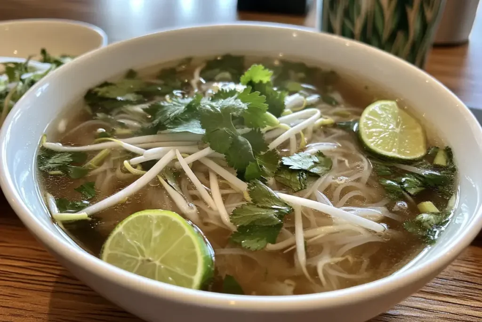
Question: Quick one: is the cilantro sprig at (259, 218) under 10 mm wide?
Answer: No

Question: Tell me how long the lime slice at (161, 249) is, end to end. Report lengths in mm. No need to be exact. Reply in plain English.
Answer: Maybe 44 mm.

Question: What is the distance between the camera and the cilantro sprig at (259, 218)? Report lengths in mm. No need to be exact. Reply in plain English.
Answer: Around 285 mm.

